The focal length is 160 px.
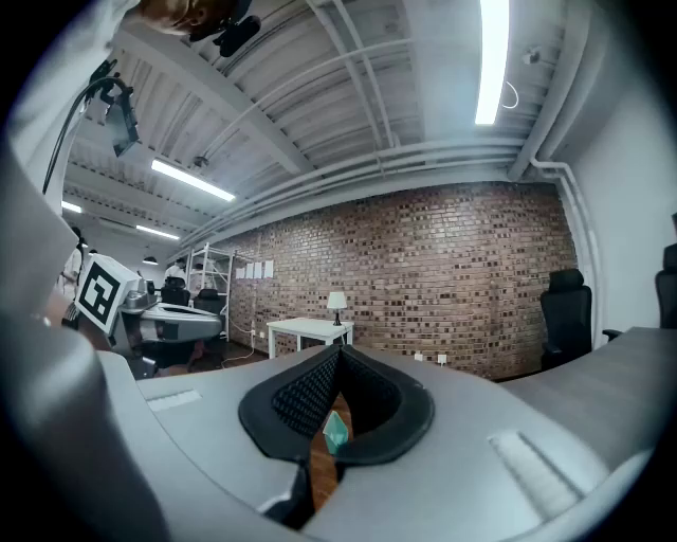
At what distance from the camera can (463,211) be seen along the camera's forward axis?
1.53m

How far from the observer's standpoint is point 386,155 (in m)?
1.51

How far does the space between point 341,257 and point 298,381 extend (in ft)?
6.52

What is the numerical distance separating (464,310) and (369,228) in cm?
144.3

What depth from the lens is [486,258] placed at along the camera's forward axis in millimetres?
1366

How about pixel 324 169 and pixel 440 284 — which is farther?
pixel 324 169

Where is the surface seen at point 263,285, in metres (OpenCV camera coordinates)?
(-1.300, 0.332, 2.515)

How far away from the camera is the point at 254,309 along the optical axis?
8.258 ft

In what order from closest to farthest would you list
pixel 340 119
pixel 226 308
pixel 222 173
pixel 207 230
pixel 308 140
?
pixel 340 119 < pixel 308 140 < pixel 222 173 < pixel 226 308 < pixel 207 230

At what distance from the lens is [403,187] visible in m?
1.87

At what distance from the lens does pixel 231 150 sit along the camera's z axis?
1.70 meters

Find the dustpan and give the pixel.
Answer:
[334, 432]

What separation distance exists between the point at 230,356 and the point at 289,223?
2375 millimetres

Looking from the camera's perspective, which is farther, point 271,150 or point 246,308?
point 246,308

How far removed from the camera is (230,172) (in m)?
2.09

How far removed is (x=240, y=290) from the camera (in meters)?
2.76

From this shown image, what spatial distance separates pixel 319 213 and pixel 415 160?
146.2 centimetres

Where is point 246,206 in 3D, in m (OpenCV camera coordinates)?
(-1.770, -1.101, 2.643)
